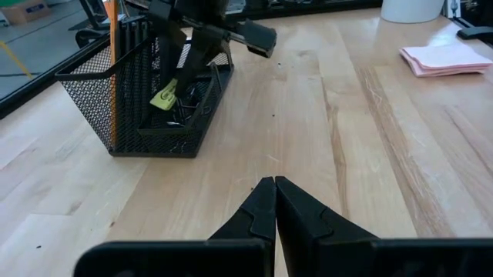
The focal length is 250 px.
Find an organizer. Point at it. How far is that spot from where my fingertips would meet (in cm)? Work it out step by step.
Where the fingertips would meet: at (271, 185), depth ≈ 11.0 cm
Organizer: at (141, 131), depth ≈ 24.4 cm
Ahead = object depth - fingertip depth = 24.4 - 11.0 = 13.4 cm
Right of the fingertips ≈ -11.5 cm
Down from the fingertips ≈ -2.9 cm
Total distance = √(ahead² + right² + down²) = √(13.4² + (-11.5)² + (-2.9)²) = 17.9 cm
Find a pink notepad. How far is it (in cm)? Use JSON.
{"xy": [447, 60], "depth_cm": 30.0}
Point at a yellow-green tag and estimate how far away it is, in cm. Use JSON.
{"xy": [163, 100], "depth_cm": 25.5}
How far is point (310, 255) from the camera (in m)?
0.061
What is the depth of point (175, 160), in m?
0.254
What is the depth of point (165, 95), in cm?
25.7
